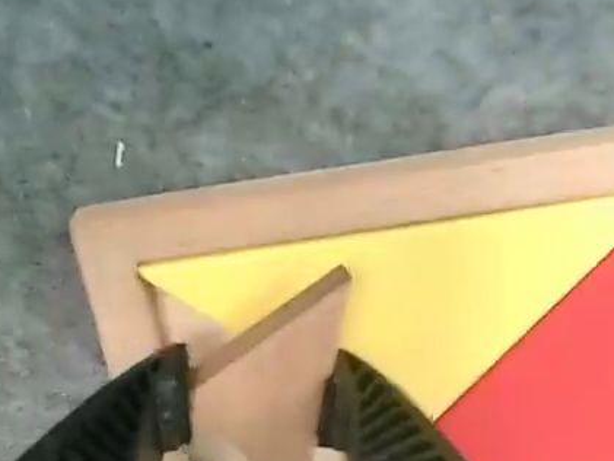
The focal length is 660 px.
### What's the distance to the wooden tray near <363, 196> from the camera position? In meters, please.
0.126

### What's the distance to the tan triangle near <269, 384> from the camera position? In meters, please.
0.128

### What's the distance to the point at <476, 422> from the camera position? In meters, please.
0.148

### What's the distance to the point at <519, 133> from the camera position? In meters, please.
0.136

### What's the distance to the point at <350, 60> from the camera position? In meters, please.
0.125

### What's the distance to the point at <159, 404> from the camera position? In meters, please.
0.111

